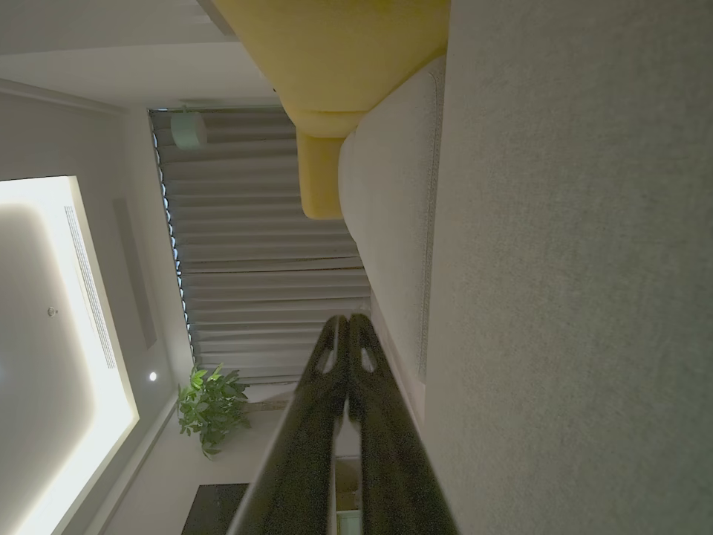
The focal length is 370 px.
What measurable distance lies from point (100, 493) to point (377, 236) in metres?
3.265

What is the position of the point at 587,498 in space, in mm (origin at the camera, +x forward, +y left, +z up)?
(154, -103, -102)

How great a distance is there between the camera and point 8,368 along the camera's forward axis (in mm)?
2048

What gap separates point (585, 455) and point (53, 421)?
326.7cm

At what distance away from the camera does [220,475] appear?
114.86 inches

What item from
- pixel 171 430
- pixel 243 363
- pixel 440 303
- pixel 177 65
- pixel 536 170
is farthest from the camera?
pixel 243 363

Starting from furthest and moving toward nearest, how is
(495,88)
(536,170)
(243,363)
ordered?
(243,363), (495,88), (536,170)

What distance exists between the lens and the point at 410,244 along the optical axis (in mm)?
619

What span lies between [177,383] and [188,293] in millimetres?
1109

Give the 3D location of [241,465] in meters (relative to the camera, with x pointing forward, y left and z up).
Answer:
(3.014, 1.000, -1.723)

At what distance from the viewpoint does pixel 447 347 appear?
327mm

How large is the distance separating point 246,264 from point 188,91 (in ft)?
5.573

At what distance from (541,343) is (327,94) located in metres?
1.094

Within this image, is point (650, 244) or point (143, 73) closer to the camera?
point (650, 244)

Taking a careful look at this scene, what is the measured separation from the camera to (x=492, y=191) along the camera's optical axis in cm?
24.4

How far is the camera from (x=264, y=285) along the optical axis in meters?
3.887

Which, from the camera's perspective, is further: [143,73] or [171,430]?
[171,430]

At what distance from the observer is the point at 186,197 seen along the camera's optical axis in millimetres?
3603

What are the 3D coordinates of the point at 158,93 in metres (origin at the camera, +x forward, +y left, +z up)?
(2.655, 1.423, 1.246)

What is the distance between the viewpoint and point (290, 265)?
3847 millimetres

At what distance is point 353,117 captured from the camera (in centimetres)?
160.5

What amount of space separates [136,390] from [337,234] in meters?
2.505
